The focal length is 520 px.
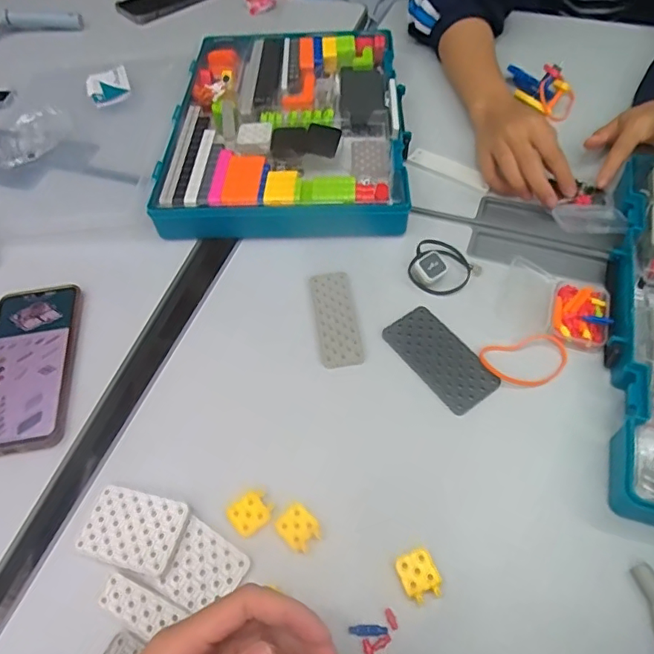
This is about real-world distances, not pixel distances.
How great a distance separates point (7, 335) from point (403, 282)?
0.362 metres

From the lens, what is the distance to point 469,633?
327 mm

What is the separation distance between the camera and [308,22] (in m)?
0.847

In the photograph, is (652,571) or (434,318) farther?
(434,318)

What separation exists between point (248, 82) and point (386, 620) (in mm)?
593

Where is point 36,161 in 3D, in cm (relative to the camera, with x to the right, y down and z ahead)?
(-33.4, -19.0, 59.3)

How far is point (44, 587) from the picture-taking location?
36.2 centimetres

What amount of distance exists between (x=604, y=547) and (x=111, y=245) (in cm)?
50.5

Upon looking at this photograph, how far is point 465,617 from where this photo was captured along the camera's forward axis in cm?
33.1

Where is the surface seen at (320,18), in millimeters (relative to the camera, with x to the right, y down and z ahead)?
(-10, -505, 844)

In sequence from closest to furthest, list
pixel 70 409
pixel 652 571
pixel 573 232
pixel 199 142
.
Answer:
pixel 652 571 → pixel 70 409 → pixel 573 232 → pixel 199 142

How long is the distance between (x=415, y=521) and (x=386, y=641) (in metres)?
0.077

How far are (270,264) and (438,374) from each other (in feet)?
0.646

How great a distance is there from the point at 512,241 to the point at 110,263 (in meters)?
0.403

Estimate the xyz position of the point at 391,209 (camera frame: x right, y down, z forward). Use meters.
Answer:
(0.063, -0.114, 0.505)

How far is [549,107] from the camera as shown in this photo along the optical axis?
61.8 centimetres

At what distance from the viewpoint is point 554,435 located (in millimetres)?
396

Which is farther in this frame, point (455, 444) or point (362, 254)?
point (362, 254)

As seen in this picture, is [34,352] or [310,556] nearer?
[310,556]

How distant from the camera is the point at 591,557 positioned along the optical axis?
0.346m

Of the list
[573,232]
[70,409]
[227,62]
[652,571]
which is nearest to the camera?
[652,571]

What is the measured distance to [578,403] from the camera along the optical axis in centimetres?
40.9

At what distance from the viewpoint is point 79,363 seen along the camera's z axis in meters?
0.450
